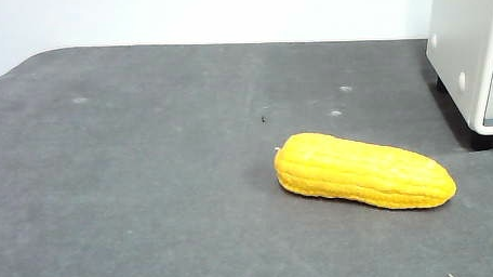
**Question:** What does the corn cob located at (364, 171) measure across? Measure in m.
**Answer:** 0.043 m.

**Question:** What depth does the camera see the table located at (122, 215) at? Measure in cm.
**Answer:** 36.4 cm.

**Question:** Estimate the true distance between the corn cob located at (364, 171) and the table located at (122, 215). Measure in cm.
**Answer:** 18.1 cm.

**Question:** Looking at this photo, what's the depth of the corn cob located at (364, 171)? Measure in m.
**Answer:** 0.352 m.

